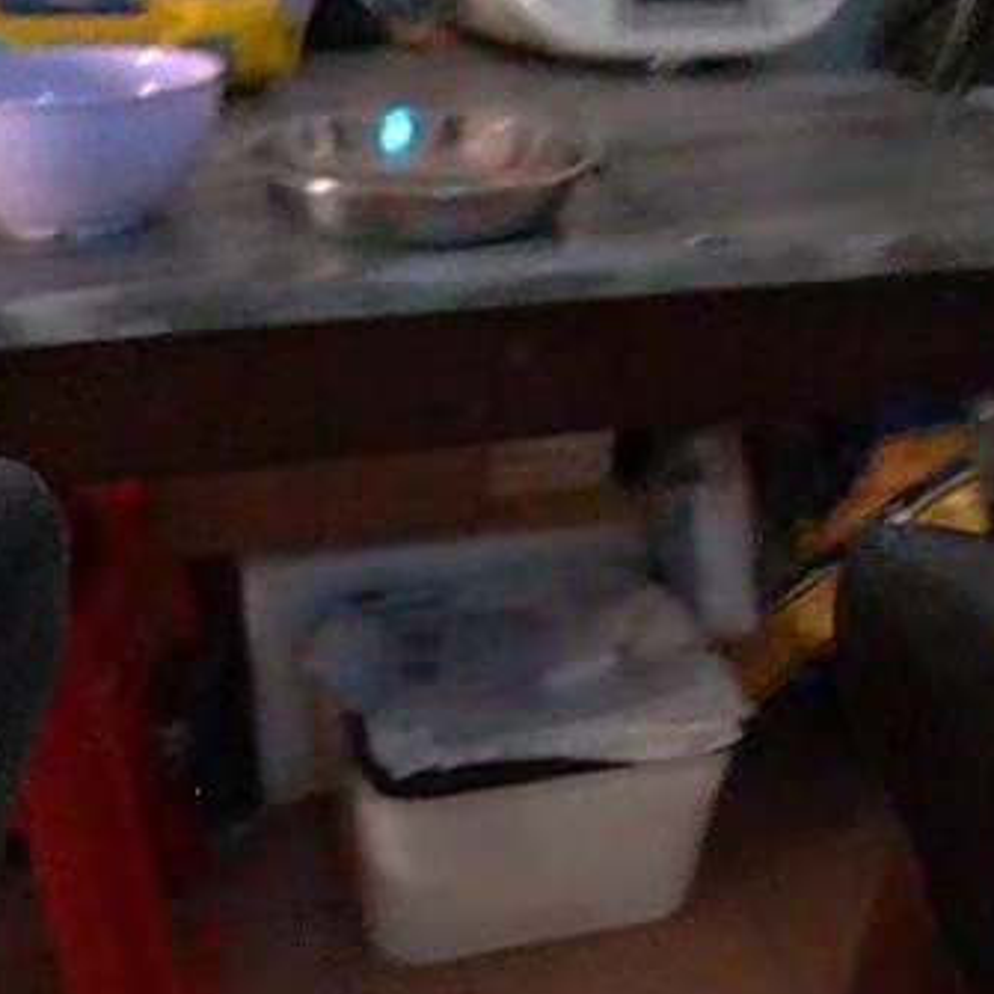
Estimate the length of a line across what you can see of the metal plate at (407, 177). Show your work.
Actual span ≈ 12.8 cm
Opposite edges: (264, 172), (573, 183)
Span in the image = √((573 − 264)² + (183 − 172)²) = 309 px
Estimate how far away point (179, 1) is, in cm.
77.1
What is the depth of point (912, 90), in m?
0.805
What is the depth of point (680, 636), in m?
1.015
